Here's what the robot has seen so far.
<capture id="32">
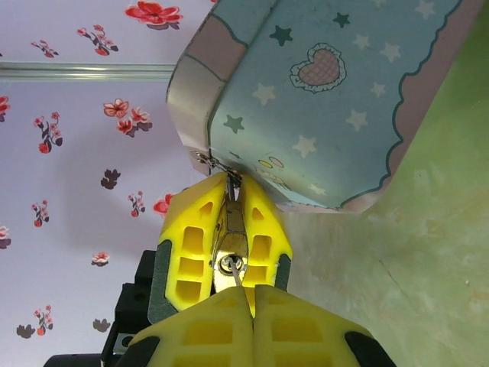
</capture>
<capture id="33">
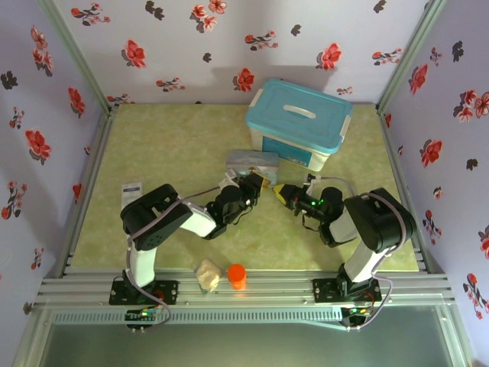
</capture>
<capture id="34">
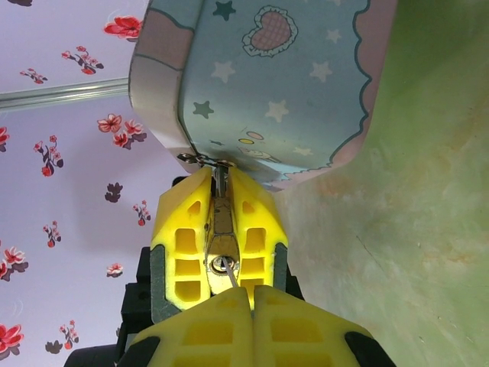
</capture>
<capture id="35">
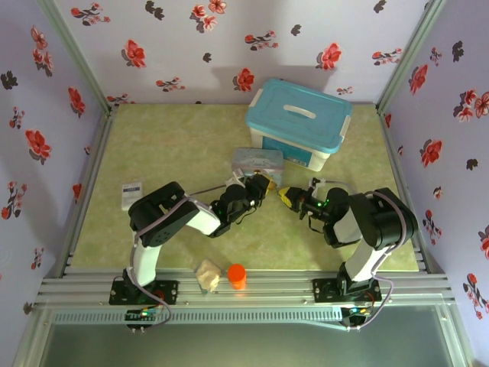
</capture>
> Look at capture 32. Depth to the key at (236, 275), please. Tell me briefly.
The camera is separated from the key at (236, 275) by 10.9cm.
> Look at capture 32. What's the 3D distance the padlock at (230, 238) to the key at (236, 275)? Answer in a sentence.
The vector from the padlock at (230, 238) to the key at (236, 275) has a length of 1.3cm.
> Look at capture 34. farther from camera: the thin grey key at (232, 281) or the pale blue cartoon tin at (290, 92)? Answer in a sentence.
Looking at the thin grey key at (232, 281) and the pale blue cartoon tin at (290, 92), the one further back is the thin grey key.
